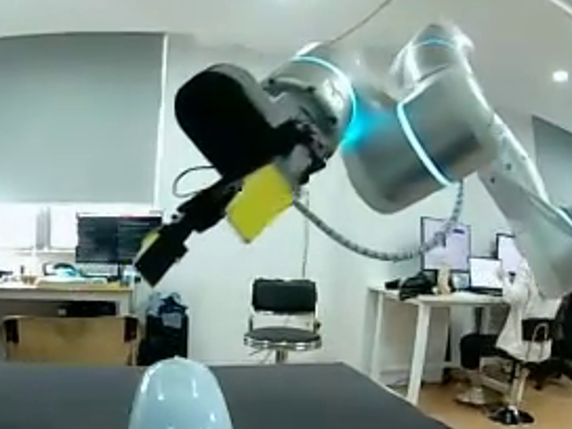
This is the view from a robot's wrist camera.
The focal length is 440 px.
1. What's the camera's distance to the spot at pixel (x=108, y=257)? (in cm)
255.0 cm
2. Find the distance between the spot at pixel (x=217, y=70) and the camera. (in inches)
12.4 in
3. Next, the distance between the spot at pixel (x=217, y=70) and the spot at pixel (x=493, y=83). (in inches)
148.7 in
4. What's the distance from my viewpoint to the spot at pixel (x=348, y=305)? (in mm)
2937 mm
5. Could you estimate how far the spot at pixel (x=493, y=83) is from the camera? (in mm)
3420 mm
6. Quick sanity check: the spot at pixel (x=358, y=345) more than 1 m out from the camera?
yes
